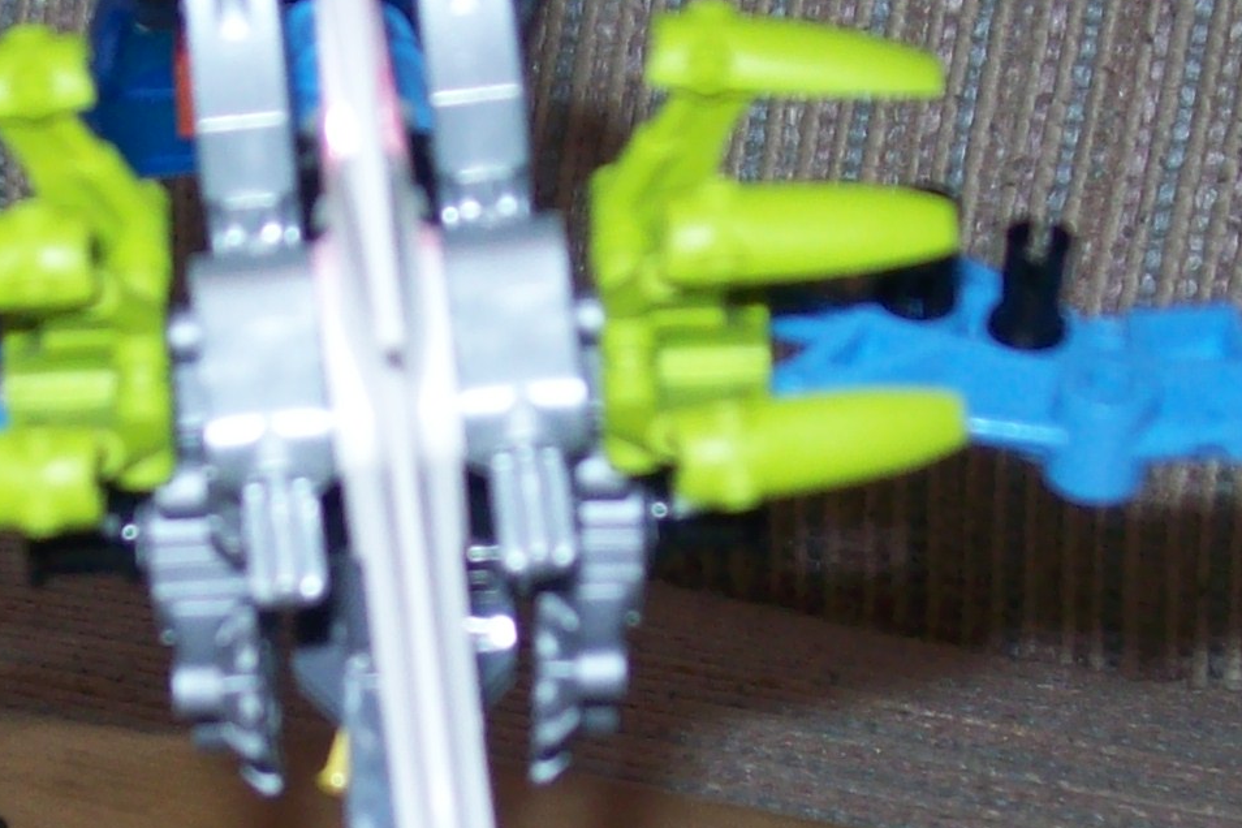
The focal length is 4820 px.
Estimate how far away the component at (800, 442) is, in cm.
39.6
